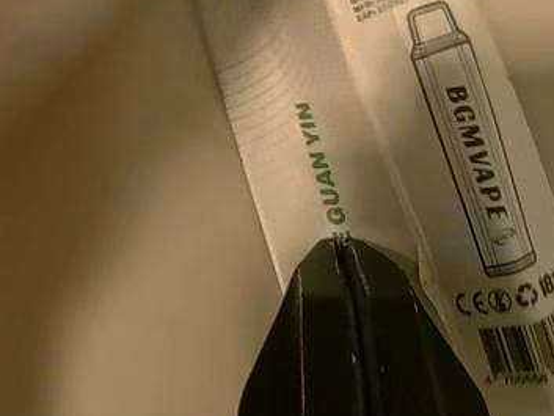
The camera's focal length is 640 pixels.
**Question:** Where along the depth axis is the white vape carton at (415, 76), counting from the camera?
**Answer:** approx. 9.9 centimetres

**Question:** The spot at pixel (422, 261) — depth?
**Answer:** approx. 10.1 centimetres

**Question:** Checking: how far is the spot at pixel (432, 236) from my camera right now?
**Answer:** approx. 10.0 centimetres

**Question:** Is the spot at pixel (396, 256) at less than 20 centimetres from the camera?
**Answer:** yes

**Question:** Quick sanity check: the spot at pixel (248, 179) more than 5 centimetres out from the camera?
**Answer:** yes

